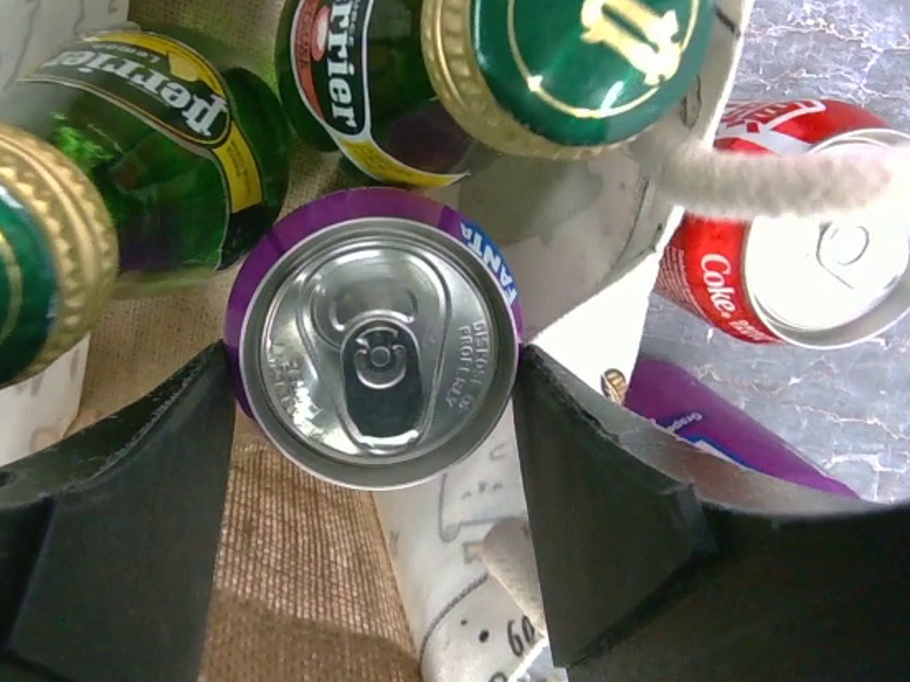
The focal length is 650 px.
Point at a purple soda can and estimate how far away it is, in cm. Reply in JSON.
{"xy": [372, 329], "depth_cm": 12.5}
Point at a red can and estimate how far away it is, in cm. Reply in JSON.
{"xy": [805, 283], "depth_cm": 15.5}
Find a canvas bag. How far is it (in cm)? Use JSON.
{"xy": [309, 613], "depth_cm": 15.4}
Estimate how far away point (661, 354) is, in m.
0.287
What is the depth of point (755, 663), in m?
0.059
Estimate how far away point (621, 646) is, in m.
0.083
